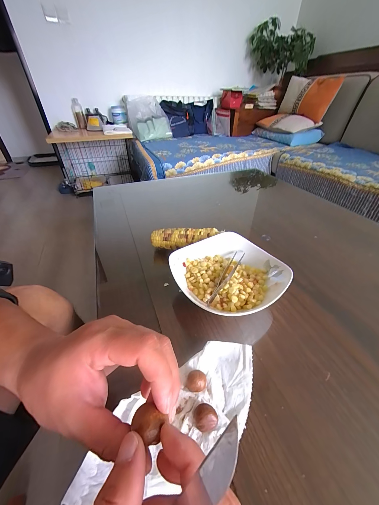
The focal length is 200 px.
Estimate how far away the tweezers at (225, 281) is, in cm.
35.1
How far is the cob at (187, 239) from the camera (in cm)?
44.2
